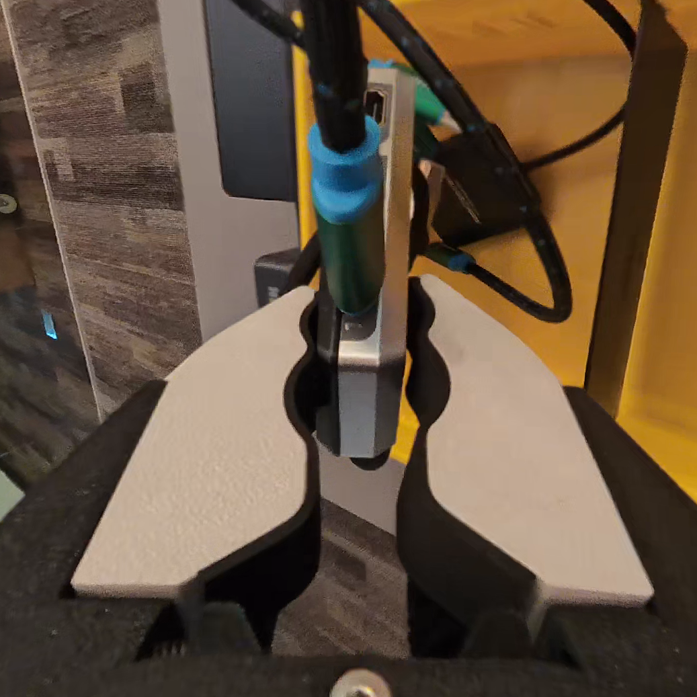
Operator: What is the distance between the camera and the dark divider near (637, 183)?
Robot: 8.4 inches from the camera.
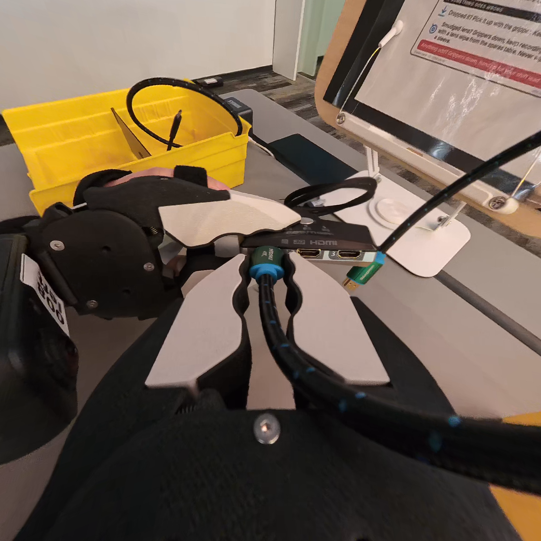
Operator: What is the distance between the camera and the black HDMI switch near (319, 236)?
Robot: 6.0 inches from the camera.
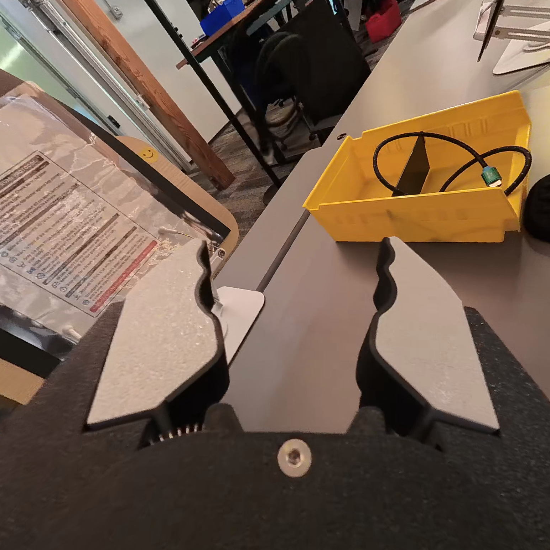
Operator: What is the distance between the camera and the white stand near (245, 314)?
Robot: 21.5 inches from the camera.
